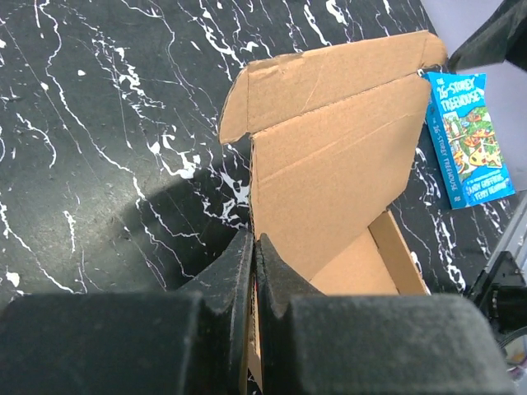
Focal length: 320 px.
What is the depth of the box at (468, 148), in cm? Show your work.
True size: about 19.6 cm
Edge pixels: (450, 74), (482, 202)
Apparent size = sqrt((482 - 450)^2 + (202 - 74)^2) = 132 px
Distance from the camera = focal length * true size / apparent size = 320 * 19.6 / 132 = 47.5 cm
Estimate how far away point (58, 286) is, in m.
0.20
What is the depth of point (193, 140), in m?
0.27
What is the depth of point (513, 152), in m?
0.59
